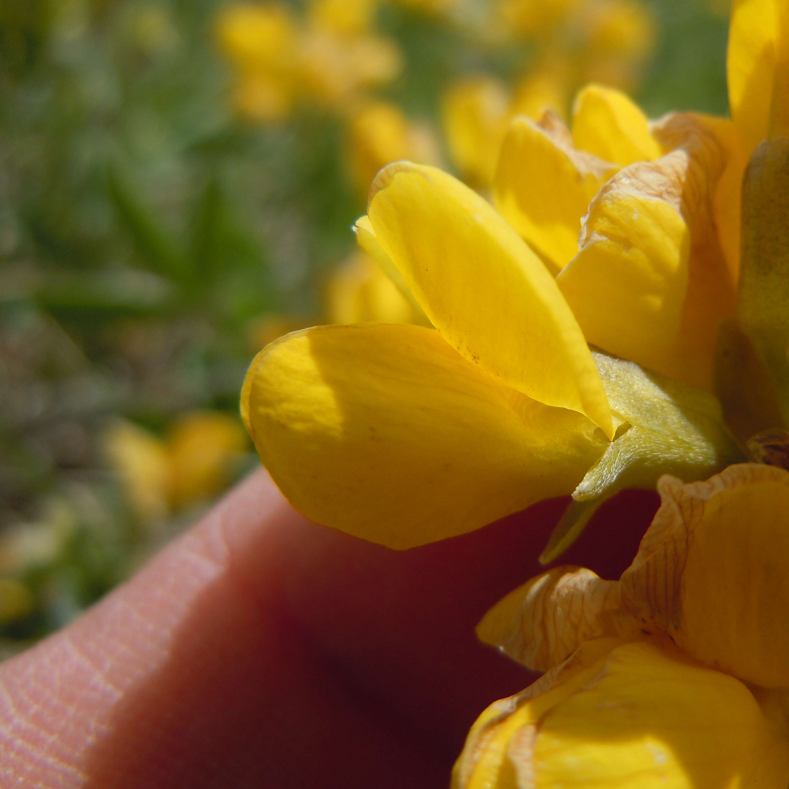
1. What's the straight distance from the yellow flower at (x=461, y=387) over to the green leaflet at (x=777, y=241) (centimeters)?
approximately 1.0 cm
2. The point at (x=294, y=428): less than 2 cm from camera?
nope
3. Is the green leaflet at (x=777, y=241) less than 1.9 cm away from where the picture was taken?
nope
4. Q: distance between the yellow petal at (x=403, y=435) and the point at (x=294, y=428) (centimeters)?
approximately 0.3 cm
